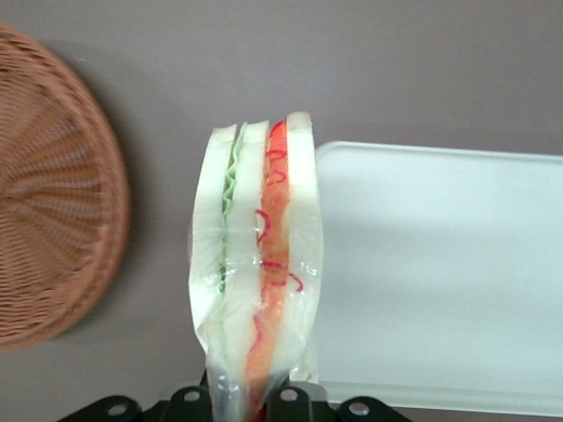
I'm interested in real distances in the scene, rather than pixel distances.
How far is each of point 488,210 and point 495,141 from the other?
0.214ft

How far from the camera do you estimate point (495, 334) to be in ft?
1.375

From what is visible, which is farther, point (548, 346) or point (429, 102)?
point (548, 346)

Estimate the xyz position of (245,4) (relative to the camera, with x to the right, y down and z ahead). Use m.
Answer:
(-0.032, -0.183, 0.381)

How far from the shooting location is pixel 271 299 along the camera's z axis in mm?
132

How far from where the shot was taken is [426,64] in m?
0.384

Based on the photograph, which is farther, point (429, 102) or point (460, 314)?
point (460, 314)

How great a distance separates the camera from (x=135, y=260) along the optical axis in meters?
0.418

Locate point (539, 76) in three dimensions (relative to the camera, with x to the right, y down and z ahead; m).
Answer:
(0.234, -0.122, 0.382)

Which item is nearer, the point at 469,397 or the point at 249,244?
the point at 249,244

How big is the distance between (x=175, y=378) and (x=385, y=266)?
24.9cm

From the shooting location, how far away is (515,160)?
39.2 centimetres

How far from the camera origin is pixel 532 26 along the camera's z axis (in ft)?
1.234

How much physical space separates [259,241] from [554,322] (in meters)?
0.408

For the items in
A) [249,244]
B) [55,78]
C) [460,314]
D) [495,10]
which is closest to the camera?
[249,244]

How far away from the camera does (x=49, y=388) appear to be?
44.5 centimetres

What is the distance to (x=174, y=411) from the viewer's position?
108 millimetres

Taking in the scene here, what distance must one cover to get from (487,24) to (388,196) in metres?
0.174

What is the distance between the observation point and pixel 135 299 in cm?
42.4

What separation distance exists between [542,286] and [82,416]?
43.6 cm

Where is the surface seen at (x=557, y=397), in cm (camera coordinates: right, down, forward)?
(28.9, 19.6, 42.8)

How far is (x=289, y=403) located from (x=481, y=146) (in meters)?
0.356

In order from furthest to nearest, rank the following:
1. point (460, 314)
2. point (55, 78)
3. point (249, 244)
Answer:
point (460, 314), point (55, 78), point (249, 244)
